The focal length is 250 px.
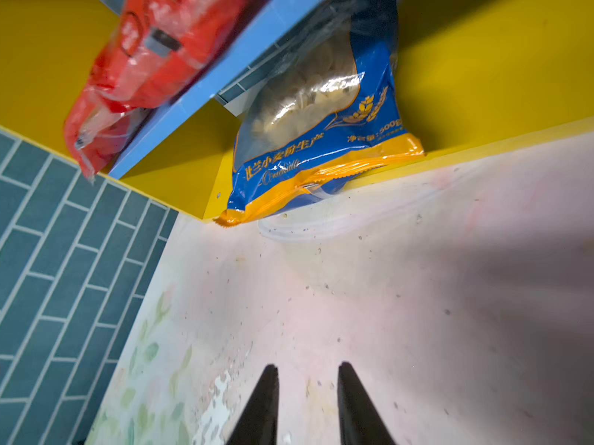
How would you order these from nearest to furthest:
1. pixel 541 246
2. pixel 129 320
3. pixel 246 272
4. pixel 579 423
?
pixel 579 423
pixel 541 246
pixel 246 272
pixel 129 320

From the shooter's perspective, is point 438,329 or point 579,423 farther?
point 438,329

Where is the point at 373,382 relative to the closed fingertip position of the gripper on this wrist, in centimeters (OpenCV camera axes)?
(4.9, 4.5, 6.9)

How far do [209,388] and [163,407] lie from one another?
0.103 m

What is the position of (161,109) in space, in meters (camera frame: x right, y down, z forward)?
(-0.116, -0.091, 0.224)

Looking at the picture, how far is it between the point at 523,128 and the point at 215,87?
0.192 metres

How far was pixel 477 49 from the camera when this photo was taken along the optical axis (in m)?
0.191

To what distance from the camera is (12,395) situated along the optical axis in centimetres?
42.0

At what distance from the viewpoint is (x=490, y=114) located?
0.167 metres

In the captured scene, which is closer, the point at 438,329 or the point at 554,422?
the point at 554,422

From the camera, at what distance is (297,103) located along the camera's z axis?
0.222 metres

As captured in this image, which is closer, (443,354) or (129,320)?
(443,354)

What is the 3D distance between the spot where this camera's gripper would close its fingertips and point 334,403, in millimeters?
108

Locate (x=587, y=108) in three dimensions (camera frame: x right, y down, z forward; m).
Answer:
(0.156, -0.058, 0.133)

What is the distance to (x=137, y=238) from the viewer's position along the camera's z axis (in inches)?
21.65

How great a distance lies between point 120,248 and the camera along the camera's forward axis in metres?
0.527

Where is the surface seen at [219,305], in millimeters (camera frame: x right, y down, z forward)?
(-96, 98, 314)

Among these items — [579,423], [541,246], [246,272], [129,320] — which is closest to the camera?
[579,423]

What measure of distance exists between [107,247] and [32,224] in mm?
109

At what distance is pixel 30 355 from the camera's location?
0.436 m

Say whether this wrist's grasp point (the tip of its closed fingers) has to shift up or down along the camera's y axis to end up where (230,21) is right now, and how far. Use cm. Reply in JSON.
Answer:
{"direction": "up", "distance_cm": 14.2}

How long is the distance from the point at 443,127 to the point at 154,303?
0.495m

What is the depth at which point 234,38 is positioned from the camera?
140mm

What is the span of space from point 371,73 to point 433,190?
0.307 feet

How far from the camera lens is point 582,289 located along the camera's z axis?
11.5cm

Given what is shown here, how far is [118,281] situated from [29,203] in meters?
0.188

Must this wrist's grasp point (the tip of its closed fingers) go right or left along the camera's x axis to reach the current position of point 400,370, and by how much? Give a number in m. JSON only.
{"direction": "right", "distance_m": 0.064}
